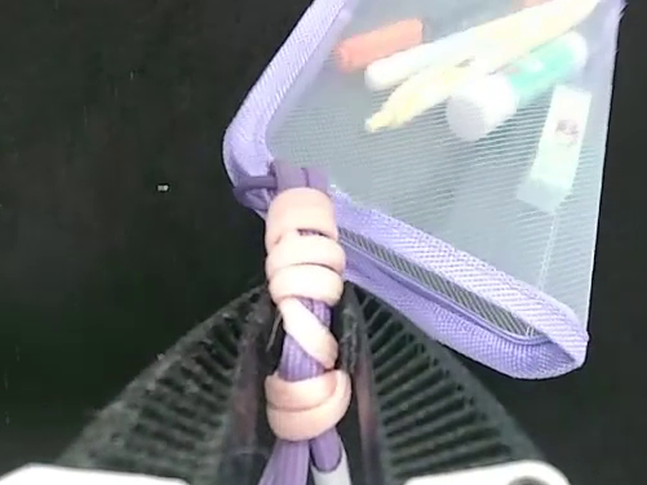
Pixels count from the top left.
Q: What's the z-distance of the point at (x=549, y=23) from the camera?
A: The range from the camera to the point at (x=549, y=23) is 31.1 cm.
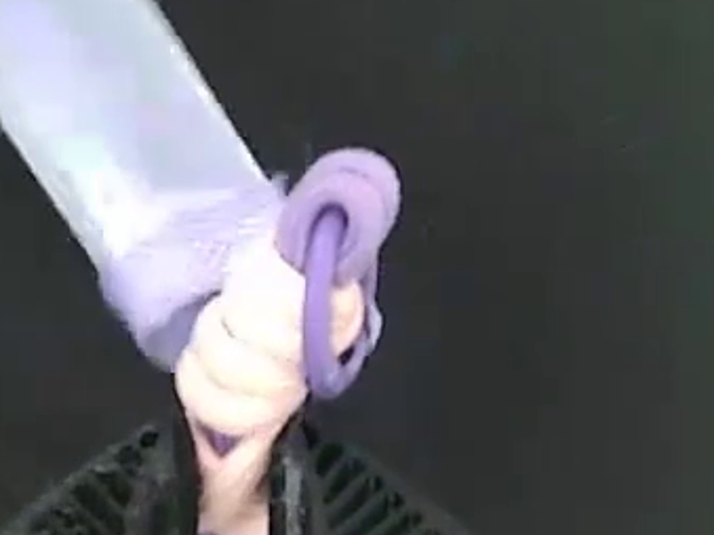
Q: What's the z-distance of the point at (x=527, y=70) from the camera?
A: The range from the camera to the point at (x=527, y=70) is 27.0 cm.
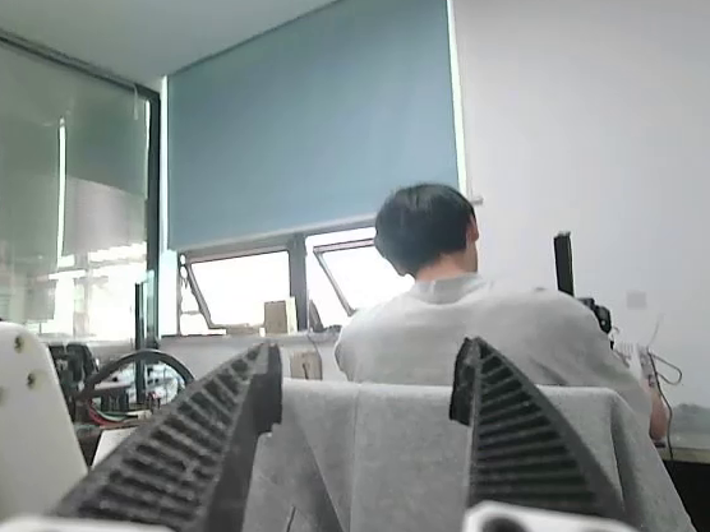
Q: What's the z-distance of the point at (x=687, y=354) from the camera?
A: The range from the camera to the point at (x=687, y=354) is 162.5 cm.
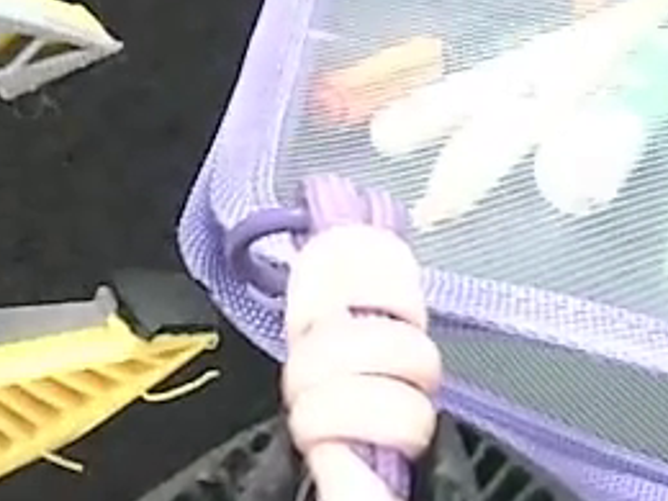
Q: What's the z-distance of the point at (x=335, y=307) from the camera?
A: The range from the camera to the point at (x=335, y=307) is 13.8 cm.
